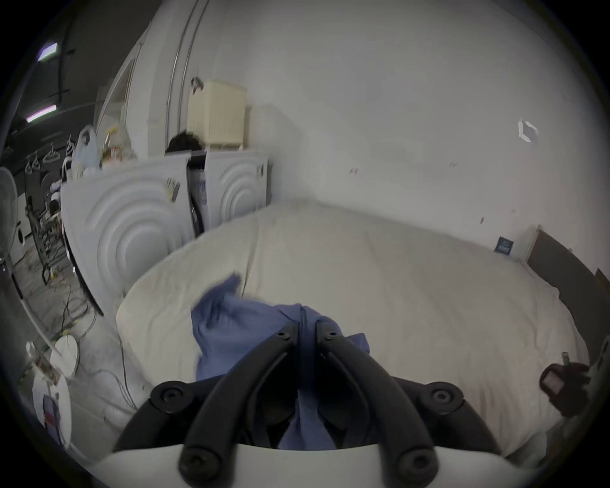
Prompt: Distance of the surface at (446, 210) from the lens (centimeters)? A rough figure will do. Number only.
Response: 95

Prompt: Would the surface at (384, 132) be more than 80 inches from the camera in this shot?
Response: Nope

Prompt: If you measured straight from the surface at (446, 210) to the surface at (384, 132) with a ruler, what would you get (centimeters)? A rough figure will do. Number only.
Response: 66

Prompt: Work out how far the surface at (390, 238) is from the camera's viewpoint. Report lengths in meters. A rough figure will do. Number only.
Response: 0.79

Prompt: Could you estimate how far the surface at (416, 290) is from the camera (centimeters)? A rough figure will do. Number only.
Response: 47

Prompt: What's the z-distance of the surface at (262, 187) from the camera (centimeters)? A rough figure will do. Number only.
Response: 122

